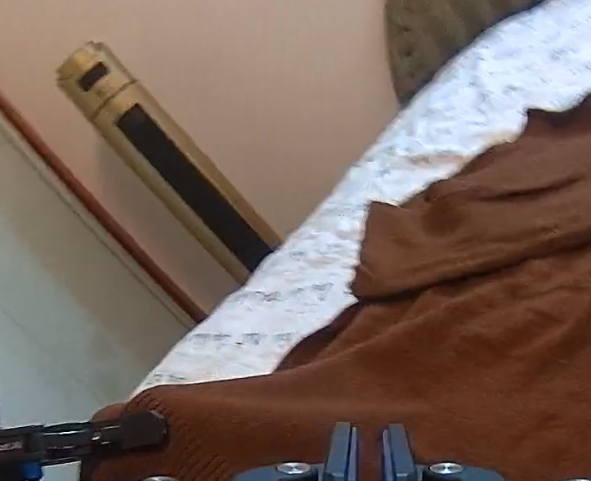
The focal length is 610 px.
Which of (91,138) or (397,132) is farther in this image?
(91,138)

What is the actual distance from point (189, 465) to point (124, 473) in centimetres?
4.2

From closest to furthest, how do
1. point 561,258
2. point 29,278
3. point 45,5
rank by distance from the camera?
point 561,258
point 29,278
point 45,5

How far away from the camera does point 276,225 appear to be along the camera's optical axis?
1428mm

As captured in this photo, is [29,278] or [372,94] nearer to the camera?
[29,278]

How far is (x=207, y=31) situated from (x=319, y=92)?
29.1 centimetres

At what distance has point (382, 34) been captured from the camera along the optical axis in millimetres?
1302

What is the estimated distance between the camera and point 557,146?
0.498 meters

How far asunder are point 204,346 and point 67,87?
71.5cm

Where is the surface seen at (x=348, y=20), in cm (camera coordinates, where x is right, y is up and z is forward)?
(10.8, 49.1, 129.6)

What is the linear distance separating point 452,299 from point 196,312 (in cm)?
122.7

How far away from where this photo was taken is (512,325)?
327 millimetres

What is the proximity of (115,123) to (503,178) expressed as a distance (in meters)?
0.860

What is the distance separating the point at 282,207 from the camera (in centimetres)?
142.8

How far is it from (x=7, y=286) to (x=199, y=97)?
1.963ft

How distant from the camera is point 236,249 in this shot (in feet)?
4.106

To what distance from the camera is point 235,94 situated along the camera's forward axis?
4.454ft

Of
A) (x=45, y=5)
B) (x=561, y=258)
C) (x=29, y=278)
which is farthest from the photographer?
(x=45, y=5)

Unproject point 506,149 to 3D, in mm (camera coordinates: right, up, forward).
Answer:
(202, 91, 566)

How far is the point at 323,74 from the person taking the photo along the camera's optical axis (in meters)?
1.334

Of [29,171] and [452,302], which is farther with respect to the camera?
[29,171]

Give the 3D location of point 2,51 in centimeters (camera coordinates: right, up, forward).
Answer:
(-72.0, 46.9, 132.6)

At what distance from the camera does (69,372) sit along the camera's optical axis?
41.20 inches
